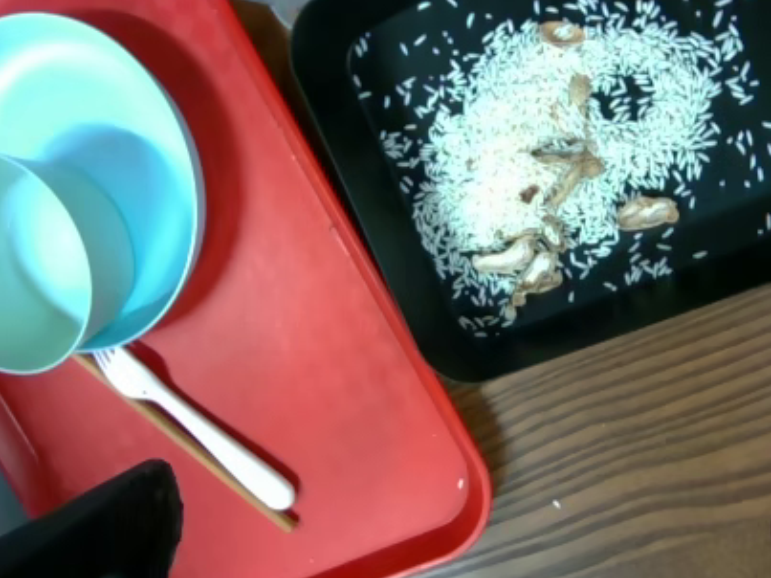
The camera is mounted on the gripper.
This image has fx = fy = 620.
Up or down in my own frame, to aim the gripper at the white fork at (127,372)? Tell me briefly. You'd move down.
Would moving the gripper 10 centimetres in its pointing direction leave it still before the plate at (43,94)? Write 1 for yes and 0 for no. 1
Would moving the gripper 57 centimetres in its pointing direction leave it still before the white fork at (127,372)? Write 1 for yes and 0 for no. 0
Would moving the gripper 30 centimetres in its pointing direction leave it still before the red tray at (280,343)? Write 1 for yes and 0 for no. 0
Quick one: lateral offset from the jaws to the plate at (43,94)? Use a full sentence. The arm's lateral step to align the jaws with the plate at (43,94) is 24.6 centimetres left.
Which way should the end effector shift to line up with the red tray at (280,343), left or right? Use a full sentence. Aligning the TCP with the red tray at (280,343) requires a shift to the left.
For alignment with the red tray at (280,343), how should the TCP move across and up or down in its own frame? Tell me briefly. It's 11.2 centimetres left and 11.5 centimetres down.
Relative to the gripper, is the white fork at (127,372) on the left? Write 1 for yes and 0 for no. 1
